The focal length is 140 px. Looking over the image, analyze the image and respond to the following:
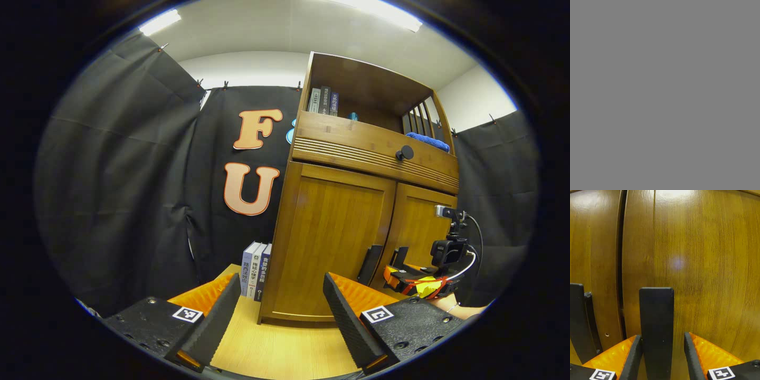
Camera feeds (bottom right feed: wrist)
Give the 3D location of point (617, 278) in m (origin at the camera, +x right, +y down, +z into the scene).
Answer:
(-0.053, -0.008, 0.149)

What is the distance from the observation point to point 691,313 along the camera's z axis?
0.517 feet

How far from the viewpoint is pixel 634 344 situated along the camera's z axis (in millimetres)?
116

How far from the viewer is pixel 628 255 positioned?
142mm

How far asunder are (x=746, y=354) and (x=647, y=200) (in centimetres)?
29.7

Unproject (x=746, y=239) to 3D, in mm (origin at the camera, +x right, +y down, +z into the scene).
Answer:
(101, -61, 141)

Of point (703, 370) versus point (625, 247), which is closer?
point (703, 370)

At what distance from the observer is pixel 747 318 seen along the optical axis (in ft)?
0.53

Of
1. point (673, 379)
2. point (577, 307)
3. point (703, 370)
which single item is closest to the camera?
point (703, 370)

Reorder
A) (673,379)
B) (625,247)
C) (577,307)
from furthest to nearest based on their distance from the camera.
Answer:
(673,379)
(625,247)
(577,307)

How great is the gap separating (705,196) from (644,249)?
10.7 centimetres

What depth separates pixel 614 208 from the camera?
0.424ft

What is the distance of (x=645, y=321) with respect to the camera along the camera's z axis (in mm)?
115

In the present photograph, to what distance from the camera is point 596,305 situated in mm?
153

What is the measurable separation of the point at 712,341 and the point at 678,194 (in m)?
0.22

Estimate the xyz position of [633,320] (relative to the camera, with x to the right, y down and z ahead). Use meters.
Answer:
(-0.037, 0.048, 0.156)

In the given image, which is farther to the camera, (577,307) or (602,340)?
(602,340)

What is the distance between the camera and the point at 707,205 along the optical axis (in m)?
0.13

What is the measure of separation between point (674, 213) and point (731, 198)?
0.279 ft

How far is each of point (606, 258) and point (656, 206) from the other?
8.8cm

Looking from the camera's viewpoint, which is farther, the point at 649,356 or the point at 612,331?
the point at 612,331

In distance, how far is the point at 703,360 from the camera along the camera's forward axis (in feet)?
0.28
